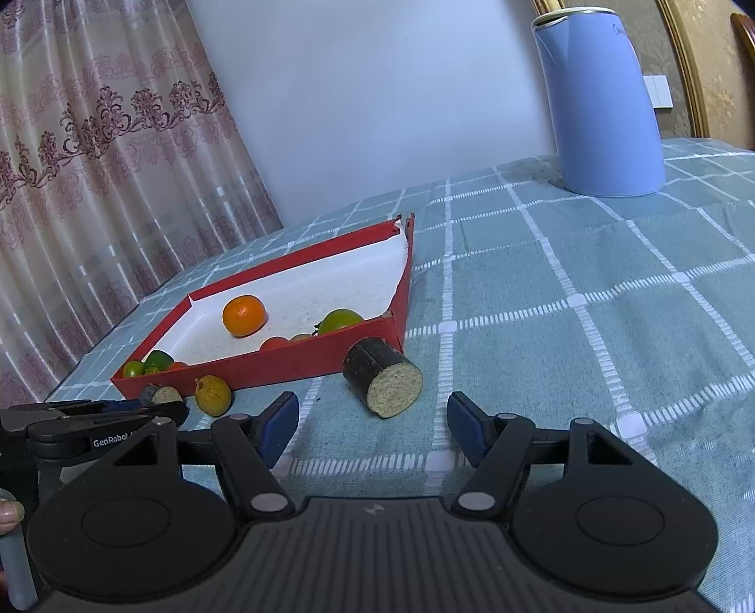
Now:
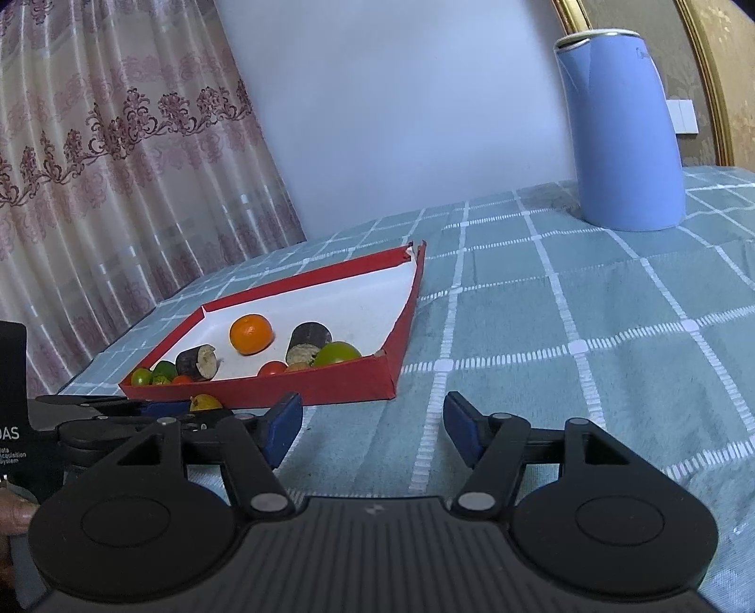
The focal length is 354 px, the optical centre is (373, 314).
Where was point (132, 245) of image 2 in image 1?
[111, 245]
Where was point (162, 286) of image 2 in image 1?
[143, 283]
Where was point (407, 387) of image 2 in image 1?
[415, 350]
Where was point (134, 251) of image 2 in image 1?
[113, 250]
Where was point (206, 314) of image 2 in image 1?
[194, 302]
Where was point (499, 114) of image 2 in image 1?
[474, 95]
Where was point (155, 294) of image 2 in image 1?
[137, 292]
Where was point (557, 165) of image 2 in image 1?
[534, 142]
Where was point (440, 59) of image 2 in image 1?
[414, 43]
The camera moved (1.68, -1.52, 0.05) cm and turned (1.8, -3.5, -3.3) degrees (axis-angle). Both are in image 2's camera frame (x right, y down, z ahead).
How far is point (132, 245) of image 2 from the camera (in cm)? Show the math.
Same point in image 1: (111, 245)
Lens distortion: too large to triangulate
Depth ≈ 96.0 cm
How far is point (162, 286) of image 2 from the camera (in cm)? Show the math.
Same point in image 1: (143, 283)
Lens distortion: too large to triangulate
Depth ≈ 107.3 cm
